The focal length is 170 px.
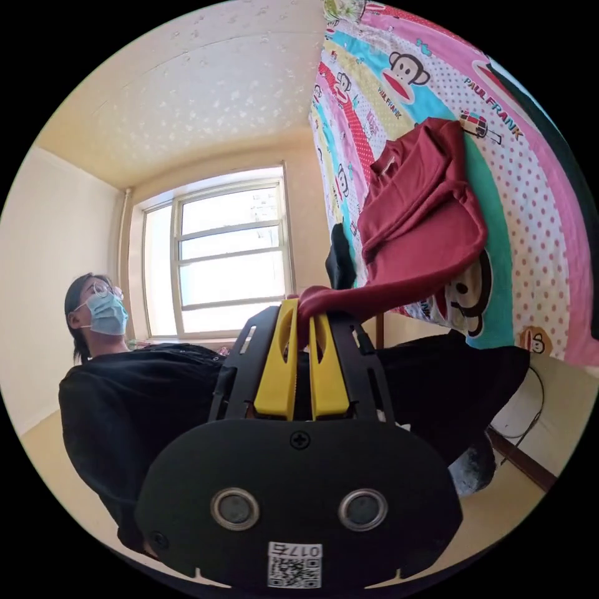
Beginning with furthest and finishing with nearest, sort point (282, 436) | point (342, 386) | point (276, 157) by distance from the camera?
1. point (276, 157)
2. point (342, 386)
3. point (282, 436)

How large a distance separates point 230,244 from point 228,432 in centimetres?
182.0

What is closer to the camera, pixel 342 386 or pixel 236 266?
pixel 342 386

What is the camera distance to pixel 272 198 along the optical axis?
157.4cm

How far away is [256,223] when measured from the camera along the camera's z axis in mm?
1581

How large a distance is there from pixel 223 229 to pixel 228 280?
524 millimetres

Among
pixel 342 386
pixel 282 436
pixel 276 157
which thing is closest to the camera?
pixel 282 436

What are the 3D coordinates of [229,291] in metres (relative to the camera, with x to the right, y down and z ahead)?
(-0.692, -0.150, 1.672)

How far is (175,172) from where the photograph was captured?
1.291m

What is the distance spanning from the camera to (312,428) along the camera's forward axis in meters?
0.047

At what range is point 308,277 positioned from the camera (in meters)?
1.459

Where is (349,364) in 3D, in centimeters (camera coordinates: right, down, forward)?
(2.3, 2.6, 7.4)

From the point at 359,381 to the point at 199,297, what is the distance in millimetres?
1940

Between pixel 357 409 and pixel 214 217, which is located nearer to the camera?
pixel 357 409

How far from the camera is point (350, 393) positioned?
6.3 centimetres

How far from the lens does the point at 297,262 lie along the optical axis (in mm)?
1442

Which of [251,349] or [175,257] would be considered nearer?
[251,349]

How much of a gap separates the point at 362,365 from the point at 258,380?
46mm

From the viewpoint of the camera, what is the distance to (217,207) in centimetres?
157.9

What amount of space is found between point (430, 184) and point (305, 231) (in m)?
1.259

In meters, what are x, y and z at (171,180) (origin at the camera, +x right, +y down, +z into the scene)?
(-1.393, -1.380, 1.312)

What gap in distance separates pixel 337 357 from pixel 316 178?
170.5cm

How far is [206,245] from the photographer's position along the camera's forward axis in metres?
1.613
